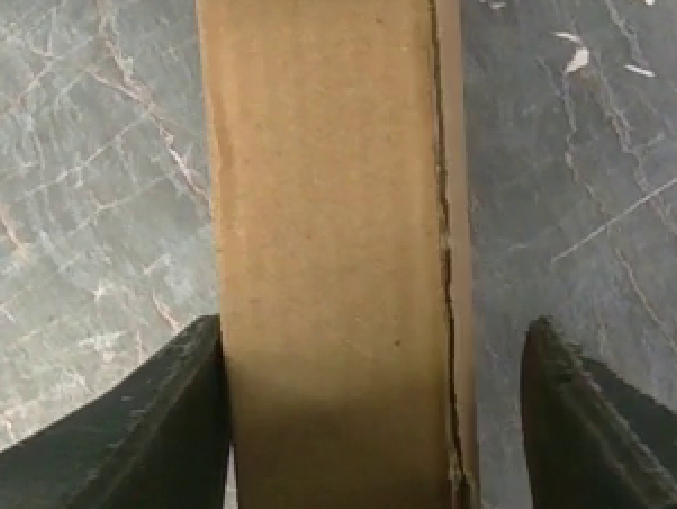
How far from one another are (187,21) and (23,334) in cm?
9.3

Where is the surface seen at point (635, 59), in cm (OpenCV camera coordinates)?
(8.1, -5.3, 26.0)

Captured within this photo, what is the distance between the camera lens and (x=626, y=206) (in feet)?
0.869

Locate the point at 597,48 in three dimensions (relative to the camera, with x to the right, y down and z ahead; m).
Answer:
(0.071, -0.056, 0.259)

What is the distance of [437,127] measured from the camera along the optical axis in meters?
0.126

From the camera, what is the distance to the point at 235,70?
0.127m

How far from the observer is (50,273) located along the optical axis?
0.261 metres

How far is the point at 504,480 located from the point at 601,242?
0.237 feet

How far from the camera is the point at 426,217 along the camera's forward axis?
127mm

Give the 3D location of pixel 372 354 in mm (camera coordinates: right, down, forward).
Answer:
(5, 13, 130)

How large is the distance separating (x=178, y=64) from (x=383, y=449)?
15.3 centimetres

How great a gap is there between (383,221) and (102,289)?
152mm

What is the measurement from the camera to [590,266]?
0.267 meters

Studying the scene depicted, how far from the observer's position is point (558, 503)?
11.4cm

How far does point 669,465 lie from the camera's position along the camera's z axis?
0.087 m

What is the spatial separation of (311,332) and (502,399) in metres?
0.151

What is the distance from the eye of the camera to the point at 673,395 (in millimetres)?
272
